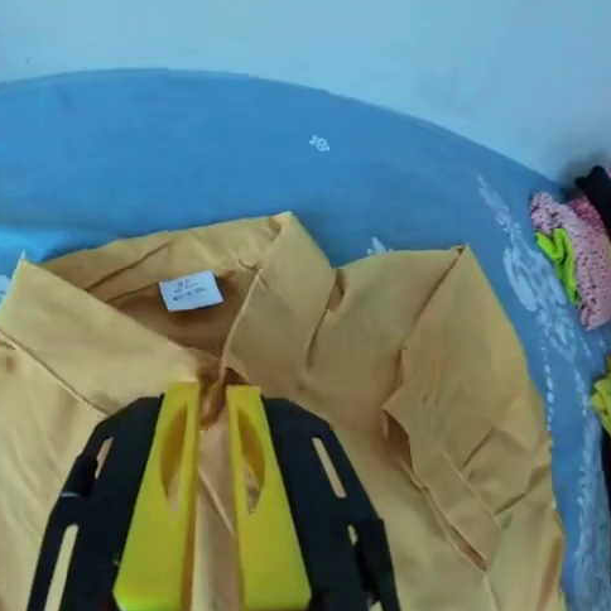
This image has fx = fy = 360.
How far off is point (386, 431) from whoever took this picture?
around 8.8 in
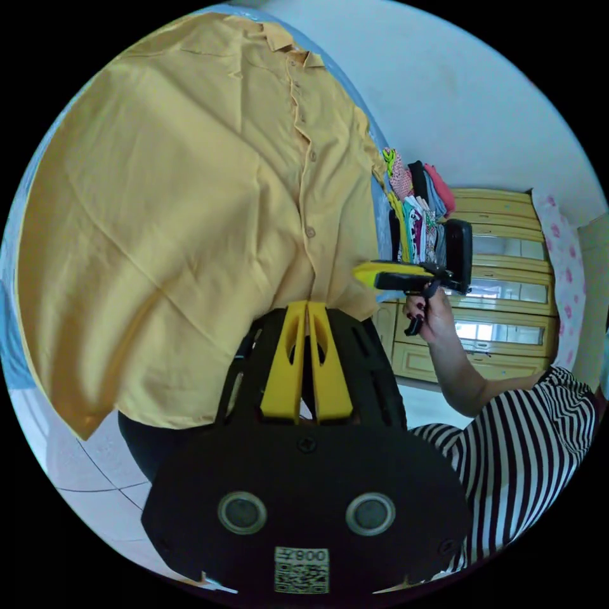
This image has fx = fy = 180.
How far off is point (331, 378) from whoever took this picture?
around 2.9 in
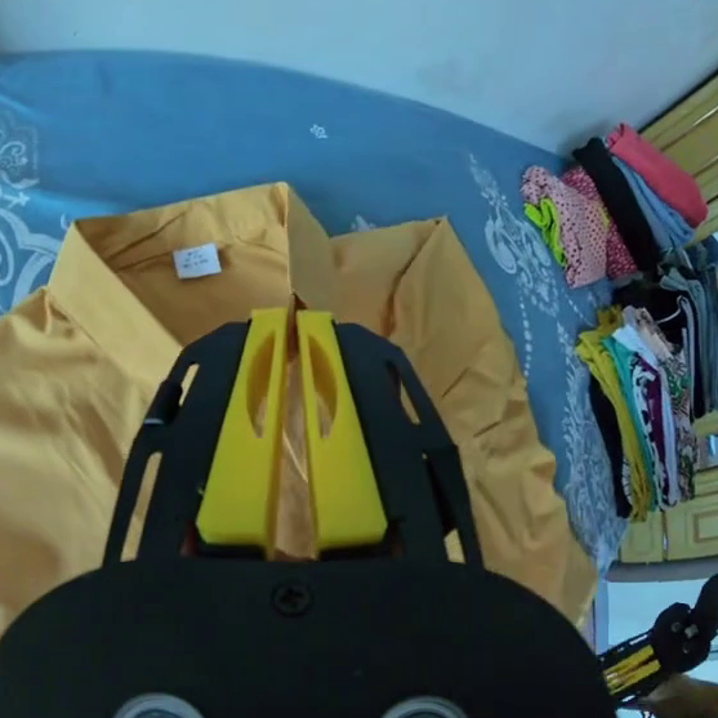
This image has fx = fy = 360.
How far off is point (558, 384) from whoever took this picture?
around 19.3 in
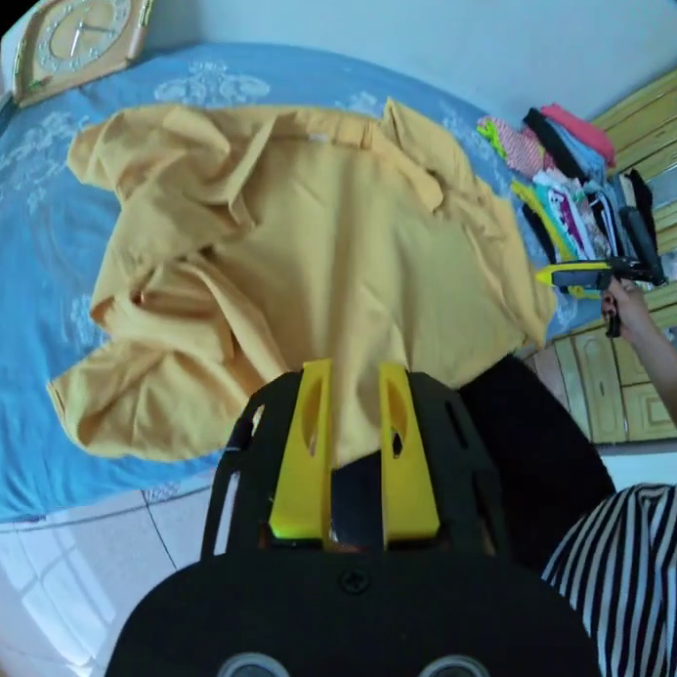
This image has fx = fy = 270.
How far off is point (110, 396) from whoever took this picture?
around 7.2 in
